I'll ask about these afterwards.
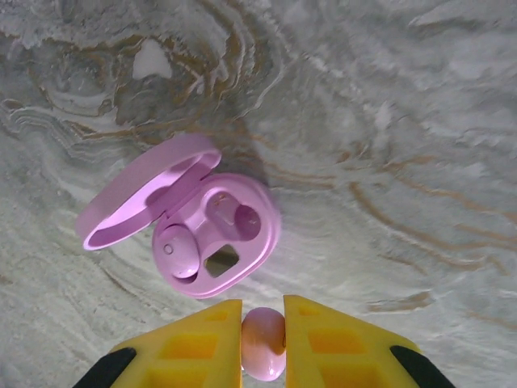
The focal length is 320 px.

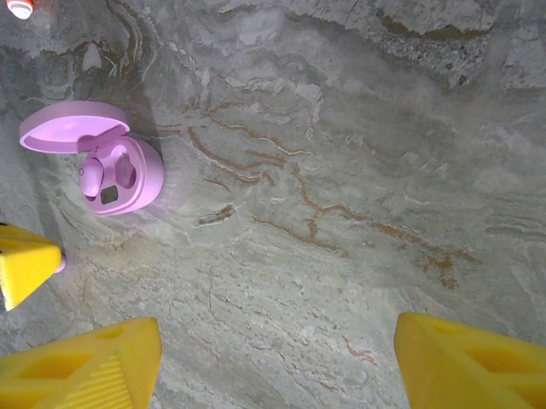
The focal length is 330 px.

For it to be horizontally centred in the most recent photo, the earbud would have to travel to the right.
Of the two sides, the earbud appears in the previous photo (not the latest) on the left.
